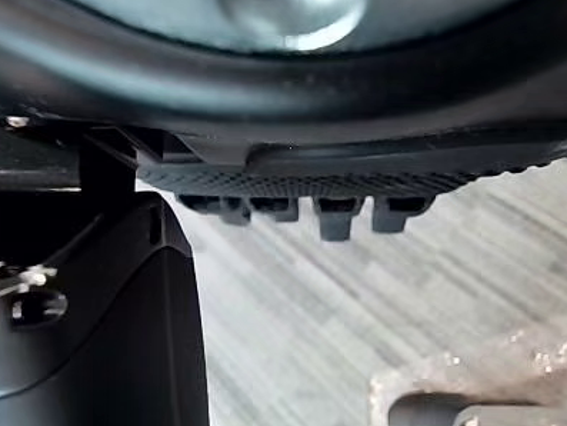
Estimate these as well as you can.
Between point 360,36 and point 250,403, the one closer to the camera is point 360,36.
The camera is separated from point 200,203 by 4.0in.
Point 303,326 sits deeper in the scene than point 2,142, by 23.0in.
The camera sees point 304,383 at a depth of 24.8in.
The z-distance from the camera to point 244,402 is 25.7in.
